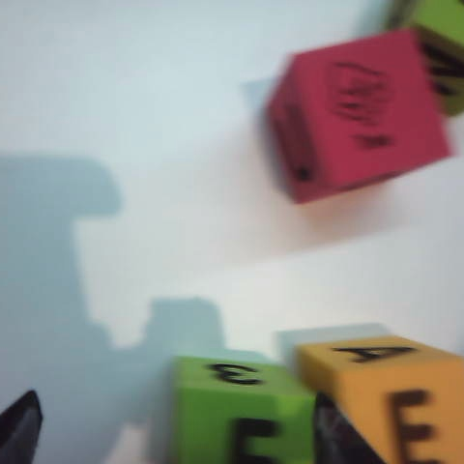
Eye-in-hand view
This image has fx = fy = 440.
**Give the lateral move that would center the gripper on the E-topped yellow block @ 403,391.
A: 8cm right
B: 8cm left**
A

**Q: in the gripper frame, how should the end effector translate to align with the green block @ 240,411?
A: 2cm right, 5cm down
B: 2cm right, 5cm up**
A

**In order to align with the cube @ 356,120, should the arm translate left or right?
A: right
B: left**
A

